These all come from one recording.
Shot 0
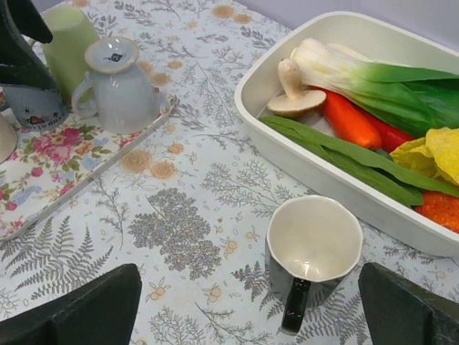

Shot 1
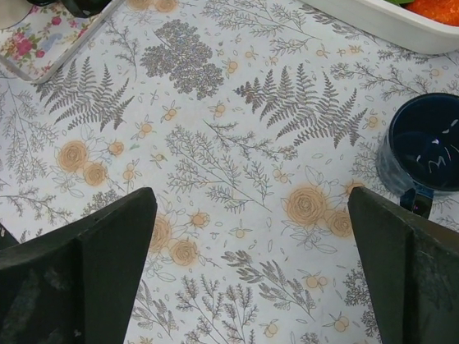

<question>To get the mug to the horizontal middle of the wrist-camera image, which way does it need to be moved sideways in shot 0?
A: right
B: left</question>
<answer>A</answer>
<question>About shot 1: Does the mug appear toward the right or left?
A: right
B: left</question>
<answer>A</answer>
